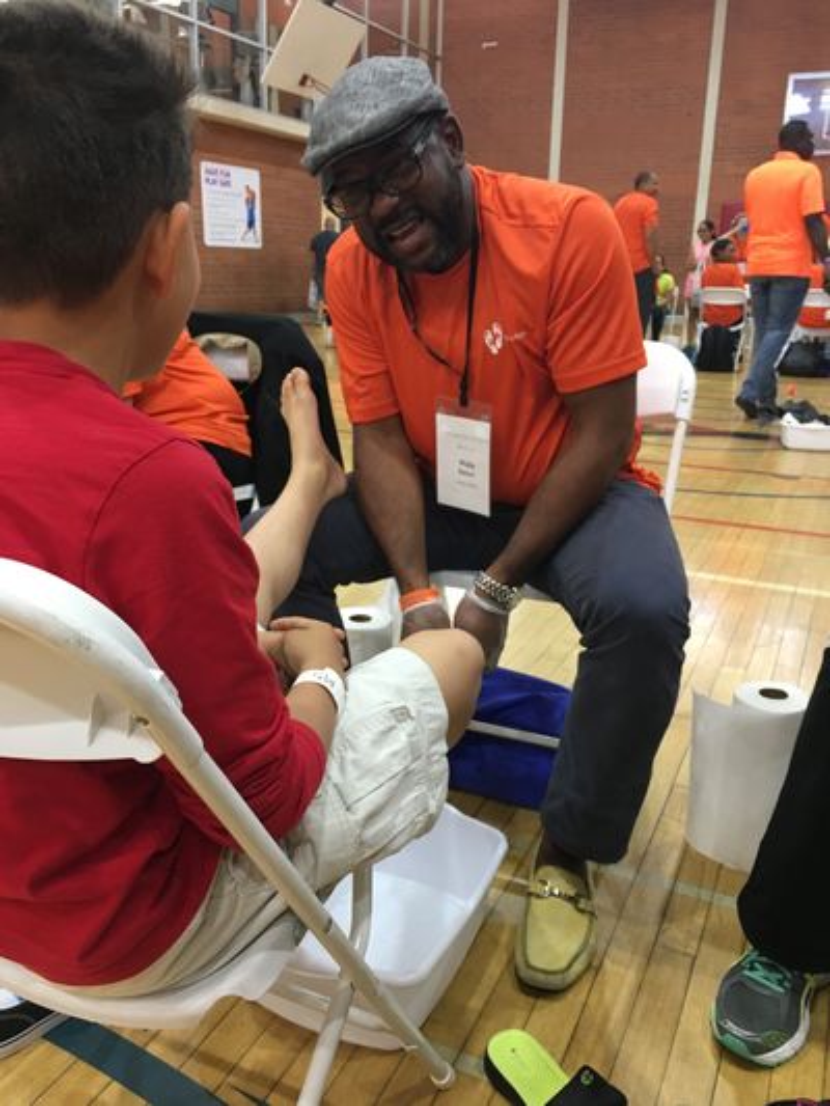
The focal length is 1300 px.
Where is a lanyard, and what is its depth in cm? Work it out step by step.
Location: (469, 314)
Edges: (459, 403), (474, 216)
Apparent span = √((474 − 459)² + (403 − 216)²) = 188 px
Actual span ≈ 29.7 cm
Depth = focal length × actual span ÷ apparent span = 1300 × 29.7 ÷ 188 = 205.4 cm
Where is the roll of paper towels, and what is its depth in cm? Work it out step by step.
Location: (739, 766)
Edges: (714, 860), (764, 681)
Apparent span = √((764 − 714)² + (860 − 681)²) = 186 px
Actual span ≈ 29.4 cm
Depth = focal length × actual span ÷ apparent span = 1300 × 29.4 ÷ 186 = 205.5 cm
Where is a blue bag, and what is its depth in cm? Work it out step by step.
Location: (511, 739)
Edges: (488, 797), (536, 677)
Apparent span = √((536 − 488)² + (797 − 677)²) = 129 px
Actual span ≈ 22.9 cm
Depth = focal length × actual span ÷ apparent span = 1300 × 22.9 ÷ 129 = 230.8 cm
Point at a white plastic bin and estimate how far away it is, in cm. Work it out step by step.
Location: (403, 928)
Edges: (308, 1028), (496, 831)
Apparent span = √((496 − 308)² + (1028 − 831)²) = 272 px
Actual span ≈ 39.8 cm
Depth = focal length × actual span ÷ apparent span = 1300 × 39.8 ÷ 272 = 190.2 cm
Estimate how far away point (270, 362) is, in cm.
249.5
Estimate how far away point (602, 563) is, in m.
1.910
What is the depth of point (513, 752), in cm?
227.3
